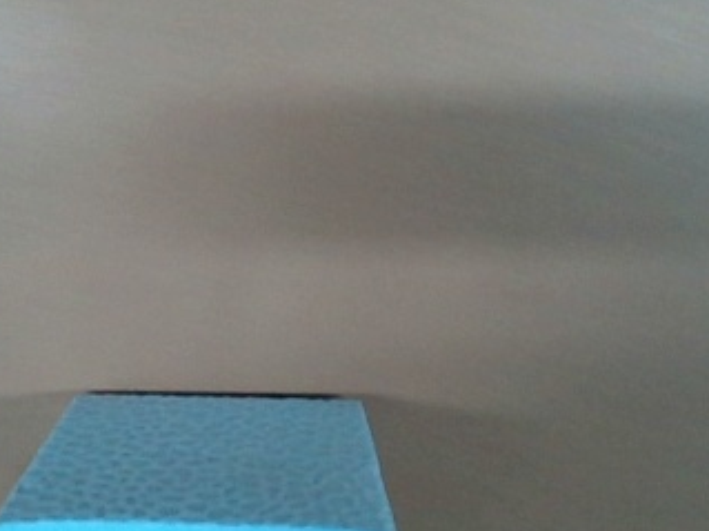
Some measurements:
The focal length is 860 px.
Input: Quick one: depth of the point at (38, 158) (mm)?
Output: 170 millimetres
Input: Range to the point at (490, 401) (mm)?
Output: 191 millimetres
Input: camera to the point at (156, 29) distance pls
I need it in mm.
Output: 168 millimetres
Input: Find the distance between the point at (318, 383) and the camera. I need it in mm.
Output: 186 millimetres
